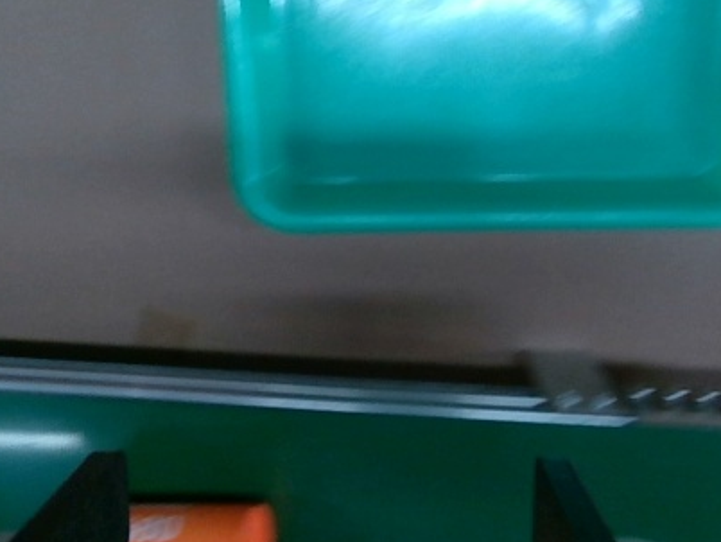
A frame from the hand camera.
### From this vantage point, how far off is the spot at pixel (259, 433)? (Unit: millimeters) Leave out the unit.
311

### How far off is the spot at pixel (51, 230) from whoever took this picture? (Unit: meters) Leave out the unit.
0.366

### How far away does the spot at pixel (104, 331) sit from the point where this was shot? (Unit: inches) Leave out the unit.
14.9

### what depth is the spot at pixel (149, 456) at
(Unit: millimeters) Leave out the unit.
319

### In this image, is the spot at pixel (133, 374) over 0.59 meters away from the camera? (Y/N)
N

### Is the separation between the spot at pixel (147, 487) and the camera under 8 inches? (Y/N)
N

